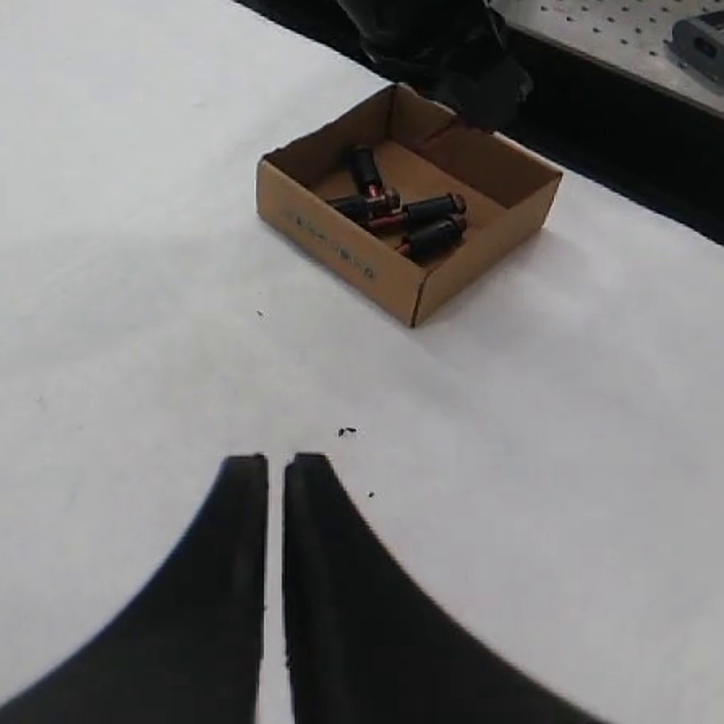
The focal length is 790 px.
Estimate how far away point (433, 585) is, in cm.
40.2
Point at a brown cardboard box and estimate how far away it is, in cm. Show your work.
Pixel: (428, 157)
Opposite edges: (319, 129), (499, 259)
Size in the image = sqrt((499 - 319)^2 + (259 - 129)^2) = 222 px
Real size ≈ 16.0 cm
Depth = focal length * real size / size in the image = 790 * 16.0 / 222 = 56.9 cm
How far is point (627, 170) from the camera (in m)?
0.669
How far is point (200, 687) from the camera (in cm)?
6.5
